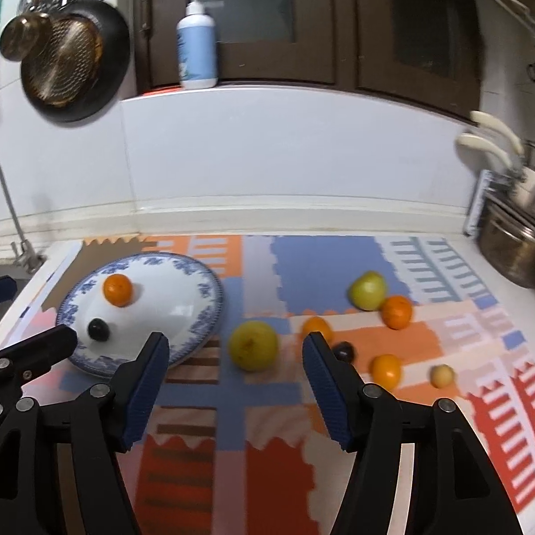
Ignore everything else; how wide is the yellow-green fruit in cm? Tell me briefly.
About 4.6 cm across.

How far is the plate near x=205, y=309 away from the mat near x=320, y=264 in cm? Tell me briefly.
Just about 18.3 cm.

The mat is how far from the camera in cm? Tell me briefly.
Approximately 38.9 cm.

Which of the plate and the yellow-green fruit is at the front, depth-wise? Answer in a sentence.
The yellow-green fruit is closer to the camera.

